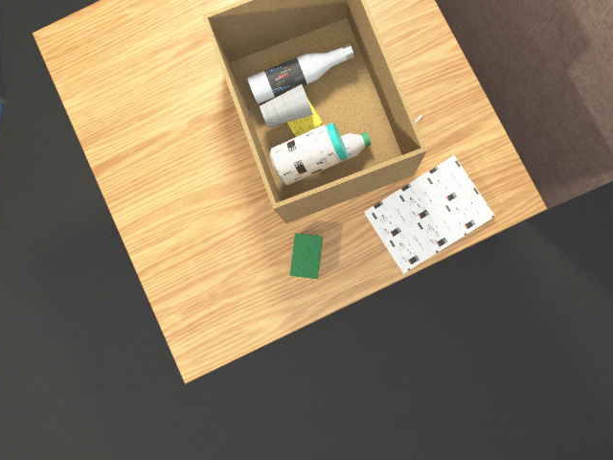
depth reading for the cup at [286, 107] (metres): 1.23
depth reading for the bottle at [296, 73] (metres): 1.25
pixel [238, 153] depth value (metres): 1.32
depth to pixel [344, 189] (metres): 1.14
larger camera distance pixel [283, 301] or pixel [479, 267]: pixel [479, 267]
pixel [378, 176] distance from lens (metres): 1.15
